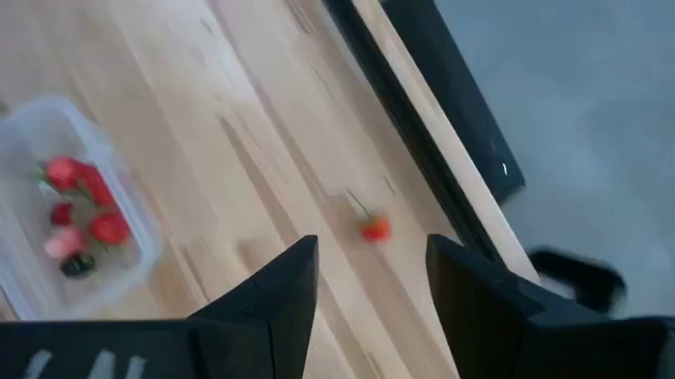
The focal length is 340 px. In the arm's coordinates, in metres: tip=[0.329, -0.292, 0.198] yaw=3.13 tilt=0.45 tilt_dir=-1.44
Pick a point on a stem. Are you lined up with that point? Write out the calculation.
Stem: pixel (350, 193)
Spot straight below the gripper: (371, 229)
Gap right in the picture ≈ -0.019 m
Gap up in the picture ≈ 0.034 m
Picture right, in the arm's axes = (cos(yaw), sin(yaw)) = (cos(3.13), sin(3.13)) = (-1.000, 0.012)
Picture up, in the arm's axes = (-sin(yaw), cos(yaw)) = (-0.012, -1.000)
Move = gap right × picture right + gap up × picture up = -0.019 × (-1.000, 0.012) + 0.034 × (-0.012, -1.000) = (0.019, -0.034) m
Target = tip + move = (0.329, -0.292) + (0.019, -0.034) = (0.348, -0.326) m
Length of the move = √(0.019² + (-0.034)²) = 0.039 m
Lined up (within 0.02 m)? 0.039 ≥ 0.02, so no
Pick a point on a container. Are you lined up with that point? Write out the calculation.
Container: pixel (47, 131)
Spot straight below the gripper: (371, 229)
Gap right in the picture ≈ -0.295 m
Gap up in the picture ≈ 0.091 m
Picture right, in the arm's axes = (cos(yaw), sin(yaw)) = (cos(3.13), sin(3.13)) = (-1.000, 0.012)
Picture up, in the arm's axes = (-sin(yaw), cos(yaw)) = (-0.012, -1.000)
Move = gap right × picture right + gap up × picture up = -0.295 × (-1.000, 0.012) + 0.091 × (-0.012, -1.000) = (0.294, -0.095) m
Target = tip + move = (0.329, -0.292) + (0.294, -0.095) = (0.623, -0.387) m
Length of the move = √(0.294² + (-0.095)²) = 0.309 m
Lined up (within 0.02 m)? 0.309 ≥ 0.02, so no
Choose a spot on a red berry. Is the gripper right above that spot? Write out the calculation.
Red berry: pixel (109, 227)
Spot straight below the gripper: (371, 229)
Gap right in the picture ≈ -0.230 m
Gap up in the picture ≈ 0.002 m
Picture right, in the arm's axes = (cos(yaw), sin(yaw)) = (cos(3.13), sin(3.13)) = (-1.000, 0.012)
Picture up, in the arm's axes = (-sin(yaw), cos(yaw)) = (-0.012, -1.000)
Move = gap right × picture right + gap up × picture up = -0.230 × (-1.000, 0.012) + 0.002 × (-0.012, -1.000) = (0.230, -0.005) m
Target = tip + move = (0.329, -0.292) + (0.230, -0.005) = (0.559, -0.297) m
Length of the move = √(0.230² + (-0.005)²) = 0.230 m
Lined up (within 0.02 m)? 0.230 ≥ 0.02, so no
